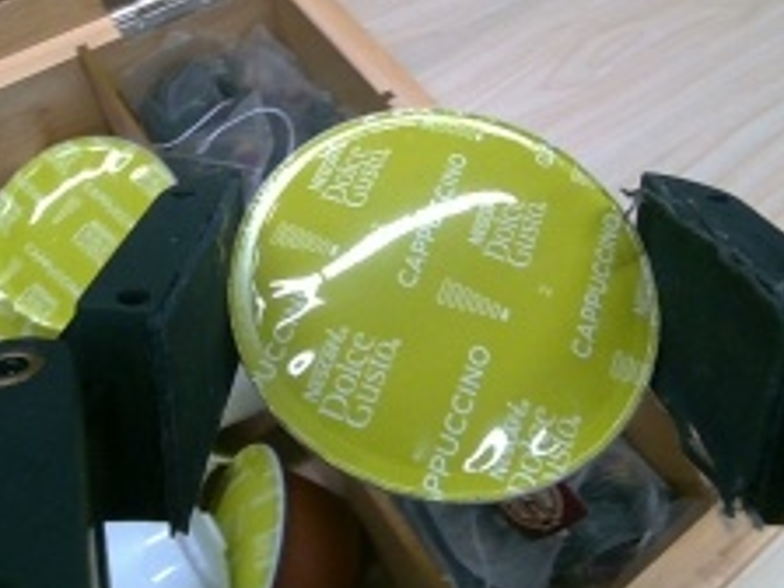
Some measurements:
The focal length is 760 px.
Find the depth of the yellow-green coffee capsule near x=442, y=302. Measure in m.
roughly 0.080 m

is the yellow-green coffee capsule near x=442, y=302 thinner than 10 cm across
yes

